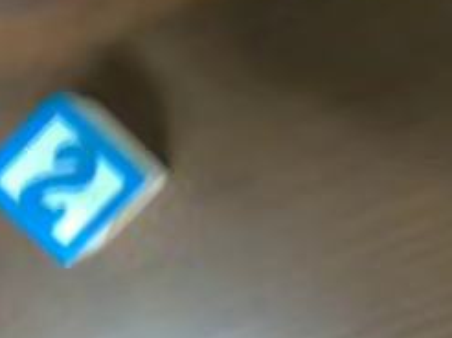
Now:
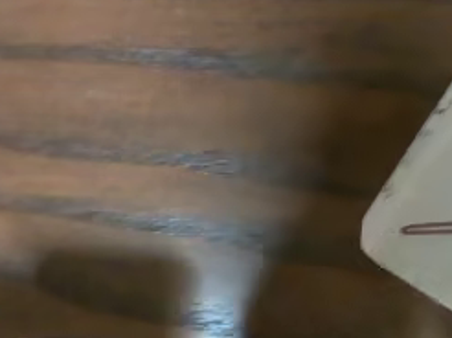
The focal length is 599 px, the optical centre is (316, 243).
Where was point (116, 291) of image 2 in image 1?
out of view
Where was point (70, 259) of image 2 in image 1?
out of view
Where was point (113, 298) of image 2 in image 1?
out of view
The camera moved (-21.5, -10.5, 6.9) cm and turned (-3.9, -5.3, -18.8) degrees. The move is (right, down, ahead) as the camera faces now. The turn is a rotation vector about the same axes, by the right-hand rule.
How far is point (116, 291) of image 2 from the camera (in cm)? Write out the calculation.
In image 1: out of view, so can't triangulate
Estimated depth ≈ 11.2 cm
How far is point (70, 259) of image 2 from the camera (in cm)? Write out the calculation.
In image 1: out of view, so can't triangulate
Estimated depth ≈ 11.2 cm
